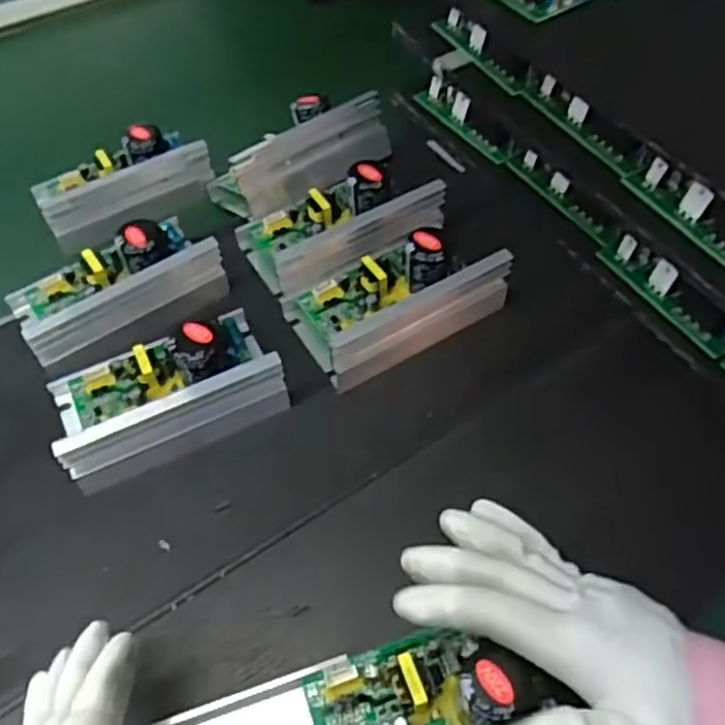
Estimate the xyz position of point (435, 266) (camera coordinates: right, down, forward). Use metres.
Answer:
(0.045, -0.059, 0.456)

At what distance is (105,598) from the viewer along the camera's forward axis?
39.3 centimetres

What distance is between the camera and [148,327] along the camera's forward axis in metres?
0.483

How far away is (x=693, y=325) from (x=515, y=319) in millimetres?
113

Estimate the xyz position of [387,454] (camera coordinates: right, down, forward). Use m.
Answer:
(0.015, 0.054, 0.430)

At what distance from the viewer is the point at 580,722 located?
275 millimetres

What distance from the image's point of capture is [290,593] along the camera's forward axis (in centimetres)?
38.9

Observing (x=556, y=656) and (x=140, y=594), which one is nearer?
(x=556, y=656)

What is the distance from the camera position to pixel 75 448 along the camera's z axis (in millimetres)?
393

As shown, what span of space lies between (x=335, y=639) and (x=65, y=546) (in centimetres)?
16.1

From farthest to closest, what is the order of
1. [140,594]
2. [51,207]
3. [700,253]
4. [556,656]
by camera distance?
[51,207] > [700,253] > [140,594] > [556,656]

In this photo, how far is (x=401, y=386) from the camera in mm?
456

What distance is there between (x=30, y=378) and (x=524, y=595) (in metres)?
0.327

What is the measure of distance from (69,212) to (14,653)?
31.0 centimetres

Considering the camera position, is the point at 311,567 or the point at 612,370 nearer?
the point at 311,567

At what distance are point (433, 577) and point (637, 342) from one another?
9.07 inches

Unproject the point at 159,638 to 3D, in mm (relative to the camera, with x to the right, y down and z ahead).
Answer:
(-104, 142, 378)

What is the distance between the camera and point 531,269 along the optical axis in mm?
517

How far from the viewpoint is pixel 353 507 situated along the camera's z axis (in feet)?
1.353

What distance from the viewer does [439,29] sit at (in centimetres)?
58.3

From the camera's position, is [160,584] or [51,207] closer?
[160,584]

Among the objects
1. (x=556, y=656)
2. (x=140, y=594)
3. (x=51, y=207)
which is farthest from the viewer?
(x=51, y=207)

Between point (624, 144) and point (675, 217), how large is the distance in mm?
65
